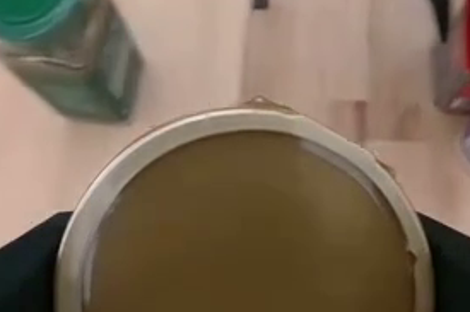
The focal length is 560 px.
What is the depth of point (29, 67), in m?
0.227
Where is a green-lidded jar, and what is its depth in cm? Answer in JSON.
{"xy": [40, 5], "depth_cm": 20.2}
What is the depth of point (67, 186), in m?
0.294
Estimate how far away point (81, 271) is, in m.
0.084
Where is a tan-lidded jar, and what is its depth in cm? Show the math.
Location: (245, 294)
Edge pixels: (58, 271), (431, 271)
Apparent span = 431 − 58 = 373 px
Physical span ≈ 5.7 cm
Distance = focal length × physical span / apparent span = 560 × 5.7 / 373 = 8.6 cm
